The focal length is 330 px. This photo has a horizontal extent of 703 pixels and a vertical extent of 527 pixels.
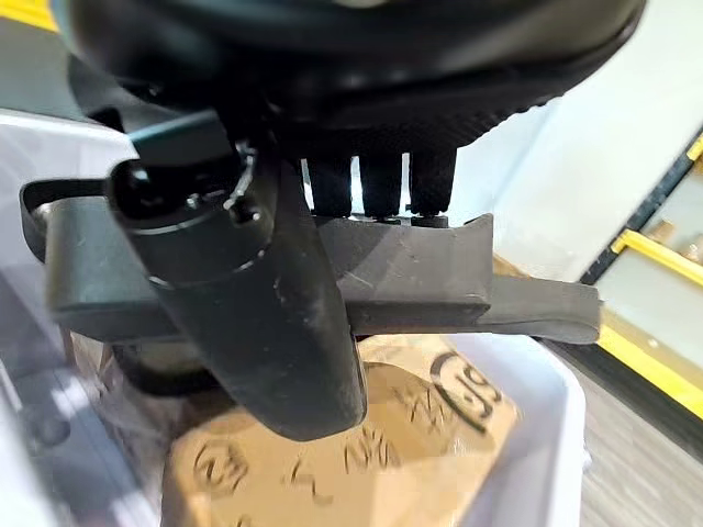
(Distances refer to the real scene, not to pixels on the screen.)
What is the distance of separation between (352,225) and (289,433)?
58mm

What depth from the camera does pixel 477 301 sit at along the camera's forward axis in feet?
0.295

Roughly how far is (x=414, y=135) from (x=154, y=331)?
0.072 m

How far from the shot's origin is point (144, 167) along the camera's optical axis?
2.18 inches

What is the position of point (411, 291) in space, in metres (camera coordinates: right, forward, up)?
(0.016, 0.085, -0.005)

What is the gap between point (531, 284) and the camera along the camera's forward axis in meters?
0.112

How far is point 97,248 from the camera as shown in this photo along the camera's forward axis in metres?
0.068

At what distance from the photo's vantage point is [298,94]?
0.179 feet

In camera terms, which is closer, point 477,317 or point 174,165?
point 174,165

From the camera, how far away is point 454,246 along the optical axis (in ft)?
0.310

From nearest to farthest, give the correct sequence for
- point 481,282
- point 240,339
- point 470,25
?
point 470,25 < point 240,339 < point 481,282

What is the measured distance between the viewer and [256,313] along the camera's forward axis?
0.206ft

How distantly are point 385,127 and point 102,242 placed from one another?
0.207ft

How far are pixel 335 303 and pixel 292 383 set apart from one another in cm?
2.2

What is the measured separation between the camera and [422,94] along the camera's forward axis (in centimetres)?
5.7

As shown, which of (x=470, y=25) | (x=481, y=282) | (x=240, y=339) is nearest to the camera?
(x=470, y=25)

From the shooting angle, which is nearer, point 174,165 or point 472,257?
point 174,165

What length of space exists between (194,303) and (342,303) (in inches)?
1.18

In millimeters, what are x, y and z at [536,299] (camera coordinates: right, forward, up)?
(62, 110, -9)

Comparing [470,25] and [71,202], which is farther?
[71,202]

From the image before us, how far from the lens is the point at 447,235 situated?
96 mm

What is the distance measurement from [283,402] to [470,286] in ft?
0.189

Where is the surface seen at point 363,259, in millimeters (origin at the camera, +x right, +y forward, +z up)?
(3, 84, 3)
